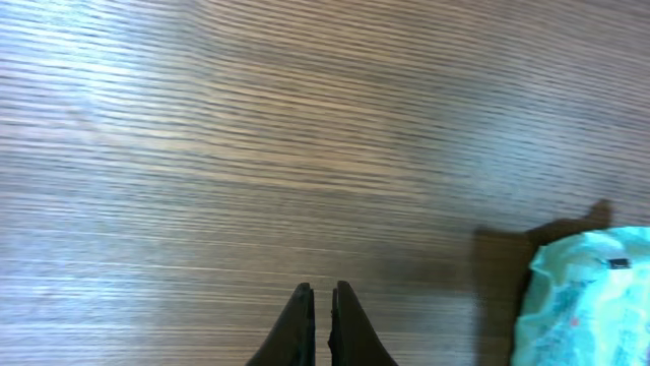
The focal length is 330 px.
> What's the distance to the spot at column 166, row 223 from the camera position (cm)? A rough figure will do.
15
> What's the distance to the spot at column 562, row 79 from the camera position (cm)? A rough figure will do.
16
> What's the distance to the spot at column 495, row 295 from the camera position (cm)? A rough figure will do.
19
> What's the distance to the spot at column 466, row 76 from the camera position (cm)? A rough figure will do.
15
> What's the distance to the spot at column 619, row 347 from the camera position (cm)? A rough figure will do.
17
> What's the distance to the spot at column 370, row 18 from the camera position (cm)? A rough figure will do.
14
